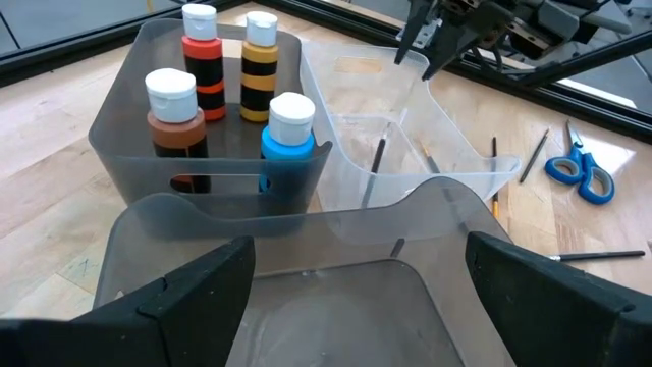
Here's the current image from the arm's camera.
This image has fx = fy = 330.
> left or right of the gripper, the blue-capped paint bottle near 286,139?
Left
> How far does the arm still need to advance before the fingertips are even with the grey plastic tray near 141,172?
Approximately 8.7 centimetres
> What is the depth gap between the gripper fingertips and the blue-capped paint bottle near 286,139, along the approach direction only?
Approximately 10.8 centimetres
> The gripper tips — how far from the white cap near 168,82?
Approximately 15.9 centimetres
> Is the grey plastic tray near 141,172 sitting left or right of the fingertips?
Left
